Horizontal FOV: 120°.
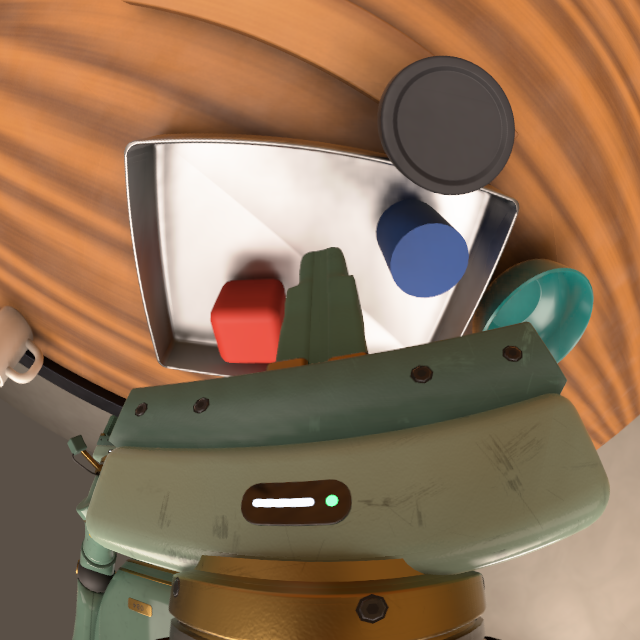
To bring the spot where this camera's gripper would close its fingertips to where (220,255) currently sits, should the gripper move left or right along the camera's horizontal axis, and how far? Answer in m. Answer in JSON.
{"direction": "left", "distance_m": 0.075}

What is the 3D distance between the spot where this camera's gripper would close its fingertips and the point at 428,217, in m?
0.07

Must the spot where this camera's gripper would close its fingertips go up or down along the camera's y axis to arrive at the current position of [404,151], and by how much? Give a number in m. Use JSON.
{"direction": "up", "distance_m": 0.044}

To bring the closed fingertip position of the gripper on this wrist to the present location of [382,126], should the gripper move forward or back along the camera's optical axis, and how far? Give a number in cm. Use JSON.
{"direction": "back", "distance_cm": 4.6}

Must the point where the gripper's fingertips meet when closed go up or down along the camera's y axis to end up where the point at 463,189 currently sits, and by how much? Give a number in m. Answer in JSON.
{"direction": "up", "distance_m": 0.032}

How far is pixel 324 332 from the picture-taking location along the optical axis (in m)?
0.10

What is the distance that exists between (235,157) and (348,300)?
13.0cm

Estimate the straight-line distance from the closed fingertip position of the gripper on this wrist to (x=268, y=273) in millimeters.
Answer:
82

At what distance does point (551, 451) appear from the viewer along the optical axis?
0.121 ft

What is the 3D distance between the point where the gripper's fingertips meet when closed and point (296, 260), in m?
0.07

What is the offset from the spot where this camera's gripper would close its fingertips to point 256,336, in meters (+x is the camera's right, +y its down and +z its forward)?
(-0.044, 0.037, 0.045)

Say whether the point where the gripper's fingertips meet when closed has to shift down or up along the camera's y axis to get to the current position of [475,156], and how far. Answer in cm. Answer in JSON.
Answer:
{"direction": "up", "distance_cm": 4.6}

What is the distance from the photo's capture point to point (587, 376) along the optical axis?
32.3 cm

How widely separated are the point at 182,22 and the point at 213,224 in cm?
14.6

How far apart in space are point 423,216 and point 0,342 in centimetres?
42.0

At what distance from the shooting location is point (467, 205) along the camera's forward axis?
18.7 cm

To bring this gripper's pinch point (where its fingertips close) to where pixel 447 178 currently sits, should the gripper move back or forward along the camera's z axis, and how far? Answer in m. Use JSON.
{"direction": "back", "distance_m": 0.033}

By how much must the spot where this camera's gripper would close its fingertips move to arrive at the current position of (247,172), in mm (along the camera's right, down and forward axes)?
(-49, -67, 25)

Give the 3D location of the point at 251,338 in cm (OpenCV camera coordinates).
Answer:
(-4.5, 1.2, 19.6)

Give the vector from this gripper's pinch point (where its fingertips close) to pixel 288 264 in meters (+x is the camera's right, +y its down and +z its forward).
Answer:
(-0.025, -0.013, 0.066)
